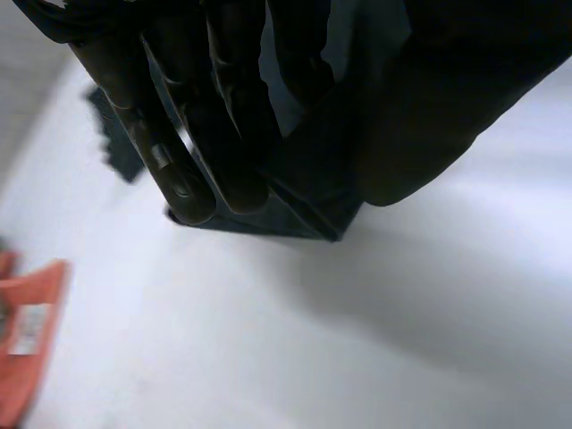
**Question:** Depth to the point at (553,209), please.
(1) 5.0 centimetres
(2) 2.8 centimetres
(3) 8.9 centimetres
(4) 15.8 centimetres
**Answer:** 4

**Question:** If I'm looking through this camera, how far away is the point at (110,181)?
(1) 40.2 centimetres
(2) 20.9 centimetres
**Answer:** 1

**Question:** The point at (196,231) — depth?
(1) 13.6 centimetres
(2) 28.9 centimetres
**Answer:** 2

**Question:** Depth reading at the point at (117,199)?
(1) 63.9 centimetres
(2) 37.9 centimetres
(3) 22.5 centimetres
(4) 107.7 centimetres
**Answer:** 2

